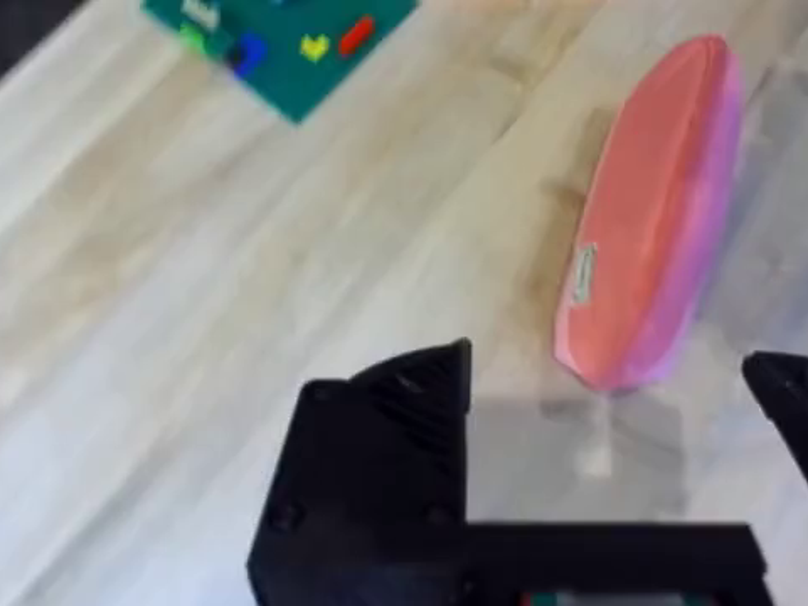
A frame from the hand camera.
Q1. Longest visible extent of the bag at pixel [653, 212]? Roughly is fine.
A1. Somewhere around 23 cm.

Q2. Before I do anything, I need to know how wide the bag at pixel [653, 212] is. Roughly is fine.
A2. Somewhere near 8 cm.

Q3. Estimate the real-world distance between the bag at pixel [653, 212] and the board at pixel [283, 41]. Roughly is fine.
A3. My estimate is 30 cm.

